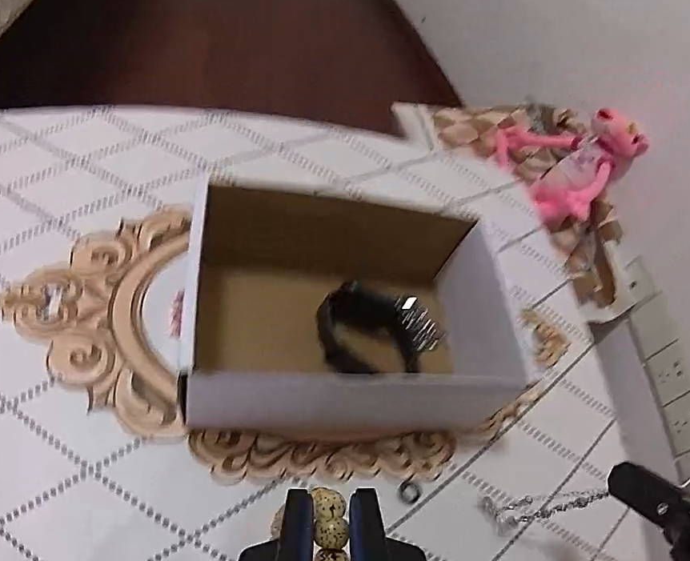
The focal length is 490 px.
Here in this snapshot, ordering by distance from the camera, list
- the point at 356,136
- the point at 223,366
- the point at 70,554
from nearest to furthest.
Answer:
the point at 70,554 → the point at 223,366 → the point at 356,136

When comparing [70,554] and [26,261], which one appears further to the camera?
[26,261]

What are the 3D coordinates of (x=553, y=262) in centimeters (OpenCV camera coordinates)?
(19.6, -2.3, 43.7)

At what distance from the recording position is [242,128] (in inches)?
16.44

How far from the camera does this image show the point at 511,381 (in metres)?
0.244

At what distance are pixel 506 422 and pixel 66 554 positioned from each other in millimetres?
283

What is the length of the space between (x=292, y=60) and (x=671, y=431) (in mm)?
1396

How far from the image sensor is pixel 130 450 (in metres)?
0.230

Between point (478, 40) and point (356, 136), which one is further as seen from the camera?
point (478, 40)

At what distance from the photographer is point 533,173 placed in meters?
0.954

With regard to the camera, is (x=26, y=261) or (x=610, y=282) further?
(x=610, y=282)

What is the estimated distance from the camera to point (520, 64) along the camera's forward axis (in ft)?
3.723

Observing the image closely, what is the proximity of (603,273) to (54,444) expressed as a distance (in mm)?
886

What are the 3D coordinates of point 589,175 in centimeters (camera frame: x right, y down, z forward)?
(43.5, -20.5, 79.6)

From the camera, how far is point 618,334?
32.21 inches

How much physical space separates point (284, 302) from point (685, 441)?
719mm

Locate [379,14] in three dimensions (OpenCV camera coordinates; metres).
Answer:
(0.158, -1.186, 1.936)

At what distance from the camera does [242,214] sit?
0.290 meters

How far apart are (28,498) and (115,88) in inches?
47.42

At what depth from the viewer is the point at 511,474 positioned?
0.949 feet

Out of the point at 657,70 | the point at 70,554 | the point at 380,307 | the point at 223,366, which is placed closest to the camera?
the point at 70,554

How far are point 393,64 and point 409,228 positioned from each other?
4.936 ft

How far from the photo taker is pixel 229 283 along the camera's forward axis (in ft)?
1.015
